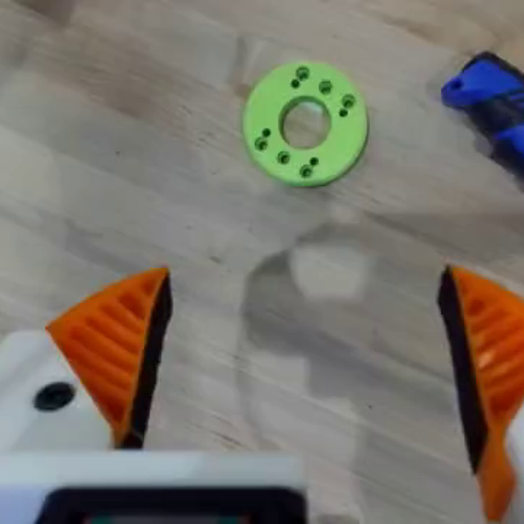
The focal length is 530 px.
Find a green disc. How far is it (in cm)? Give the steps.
Location: (297, 82)
Endpoints: (243, 124), (367, 124)
Apparent span = 367 - 243 = 124 px
True span: about 8.8 cm
Distance = focal length * true span / apparent span = 530 * 8.8 / 124 = 37.6 cm
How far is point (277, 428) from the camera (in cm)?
41.0
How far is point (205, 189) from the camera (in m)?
0.405
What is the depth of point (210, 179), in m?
0.405
